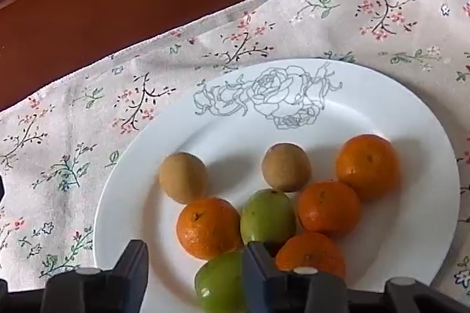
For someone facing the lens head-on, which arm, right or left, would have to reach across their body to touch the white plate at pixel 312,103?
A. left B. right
B
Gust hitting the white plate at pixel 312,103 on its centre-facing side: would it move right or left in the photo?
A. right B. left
A
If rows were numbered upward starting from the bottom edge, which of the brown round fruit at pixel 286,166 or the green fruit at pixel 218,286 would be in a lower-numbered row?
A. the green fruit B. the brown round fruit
A
